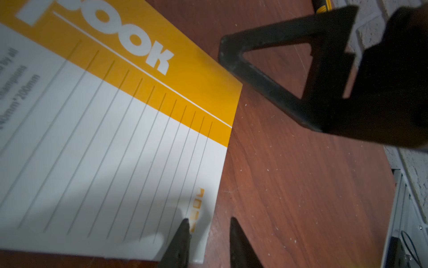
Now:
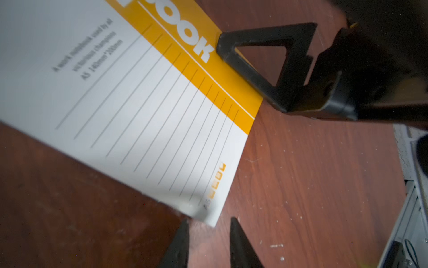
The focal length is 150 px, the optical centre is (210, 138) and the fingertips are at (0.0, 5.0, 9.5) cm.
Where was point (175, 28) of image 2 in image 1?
[116, 39]
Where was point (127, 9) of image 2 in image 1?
[38, 28]
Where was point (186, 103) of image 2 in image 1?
[145, 132]
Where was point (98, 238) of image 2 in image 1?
out of view
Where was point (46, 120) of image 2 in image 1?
out of view
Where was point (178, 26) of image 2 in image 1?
[121, 34]
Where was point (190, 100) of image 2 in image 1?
[150, 127]
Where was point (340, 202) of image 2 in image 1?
[335, 211]
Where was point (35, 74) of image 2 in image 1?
out of view
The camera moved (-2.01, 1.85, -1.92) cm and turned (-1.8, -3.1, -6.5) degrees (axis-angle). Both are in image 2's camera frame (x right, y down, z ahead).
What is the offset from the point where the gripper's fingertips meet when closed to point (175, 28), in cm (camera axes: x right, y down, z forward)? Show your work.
Match in image 1: (116, 39)
Lens distortion: small
With the camera's turn undone = (116, 39) rotated by (1.8, 3.1, 6.5) degrees = (137, 26)
Shift in x = 137 - 175 = -38 px
Pixels from centre = 137 - 210 = -73 px
Depth = (focal length * move right - pixels from centre * move ahead) / shift = (150 * (-2.01) - (-73) * (-1.92)) / (-38) = (-301.5 - 140.16) / (-38) = -441.66 / (-38) = 11.6 cm
Right of the camera ≈ -2.7 cm
Down from the camera ≈ -7.9 cm
Offset = (right, down, depth) - fingertips = (-2.7, -7.9, 11.6) - (0.0, 5.0, 9.5) = (-2.7, -12.9, 2.1) cm
Would closing now pinch that exact spot? no
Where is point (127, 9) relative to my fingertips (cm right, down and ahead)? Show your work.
Match in image 1: (38, 28)
Lens distortion: small
With the camera's turn undone = (38, 28) rotated by (1.8, 3.1, 6.5) degrees = (65, 9)
Shift in x = 65 - 127 = -62 px
Pixels from centre = 65 - 210 = -145 px
Depth = (focal length * move right - pixels from centre * move ahead) / shift = (150 * (-2.01) - (-145) * (-1.92)) / (-62) = (-301.5 - 278.4) / (-62) = -579.9 / (-62) = 9.4 cm
Right of the camera ≈ -5.2 cm
Down from the camera ≈ -7.5 cm
Offset = (right, down, depth) - fingertips = (-5.2, -7.5, 9.4) - (0.0, 5.0, 9.5) = (-5.2, -12.5, -0.1) cm
Would closing now pinch that exact spot? no
